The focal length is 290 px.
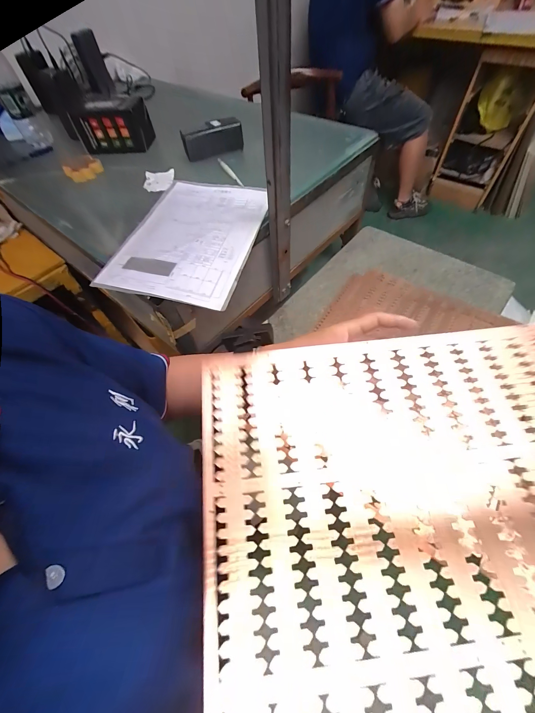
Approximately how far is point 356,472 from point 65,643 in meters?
0.22

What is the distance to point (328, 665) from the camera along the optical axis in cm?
18.7

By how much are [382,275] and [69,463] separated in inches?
29.29

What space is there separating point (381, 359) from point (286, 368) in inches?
3.97

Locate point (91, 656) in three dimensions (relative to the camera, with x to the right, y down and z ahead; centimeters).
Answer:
(-10.3, 17.6, 16.8)

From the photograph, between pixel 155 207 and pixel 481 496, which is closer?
pixel 481 496

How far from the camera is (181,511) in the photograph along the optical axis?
0.25 m

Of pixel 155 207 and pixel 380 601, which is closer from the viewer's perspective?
pixel 380 601

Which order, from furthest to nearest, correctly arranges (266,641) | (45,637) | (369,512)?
(369,512), (266,641), (45,637)

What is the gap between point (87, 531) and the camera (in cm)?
18.8

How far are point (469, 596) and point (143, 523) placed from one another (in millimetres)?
243

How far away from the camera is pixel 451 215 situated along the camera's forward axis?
1.50 m

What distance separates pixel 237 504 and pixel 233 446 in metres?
0.05

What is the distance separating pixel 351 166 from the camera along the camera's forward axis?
625 millimetres

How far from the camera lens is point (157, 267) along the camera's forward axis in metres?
0.45

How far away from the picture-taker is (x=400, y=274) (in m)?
0.73

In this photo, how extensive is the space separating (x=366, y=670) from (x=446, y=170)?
2.01 m

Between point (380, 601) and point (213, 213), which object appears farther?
point (213, 213)

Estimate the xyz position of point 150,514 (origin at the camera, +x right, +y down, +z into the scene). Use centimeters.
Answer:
(-9.2, 12.4, 22.3)

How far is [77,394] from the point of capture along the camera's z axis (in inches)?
8.78

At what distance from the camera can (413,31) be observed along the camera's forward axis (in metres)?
1.17

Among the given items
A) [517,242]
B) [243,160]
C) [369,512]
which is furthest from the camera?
[517,242]

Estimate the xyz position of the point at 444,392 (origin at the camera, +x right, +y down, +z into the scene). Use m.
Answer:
(0.176, 0.036, 0.284)
